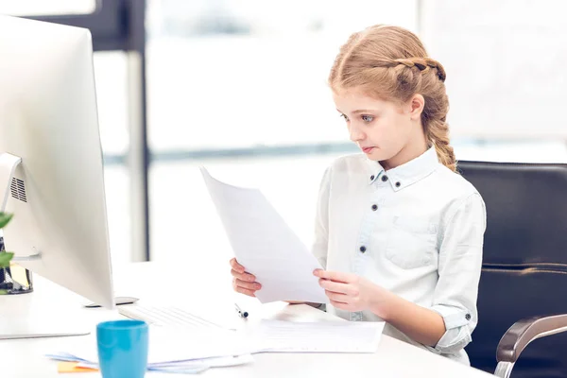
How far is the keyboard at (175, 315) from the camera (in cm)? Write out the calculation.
Opposite edges: (122, 315), (225, 324)
Physical size ≈ 18.2 cm
Size in the image = √((225 − 122)² + (324 − 315)²) = 103 px
Focal length ≈ 1690 px
Depth = focal length × physical size ÷ size in the image = 1690 × 18.2 ÷ 103 = 298.6 cm
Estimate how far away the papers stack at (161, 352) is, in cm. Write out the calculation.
Opposite edges: (44, 354), (253, 358)
Physical size ≈ 33.5 cm
Size in the image = √((253 − 44)² + (358 − 354)²) = 209 px
Depth = focal length × physical size ÷ size in the image = 1690 × 33.5 ÷ 209 = 270.9 cm
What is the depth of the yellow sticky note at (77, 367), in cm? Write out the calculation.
Opposite edges: (56, 368), (98, 368)
Physical size ≈ 6.5 cm
Size in the image = 98 − 56 = 42 px
Depth = focal length × physical size ÷ size in the image = 1690 × 6.5 ÷ 42 = 261.5 cm
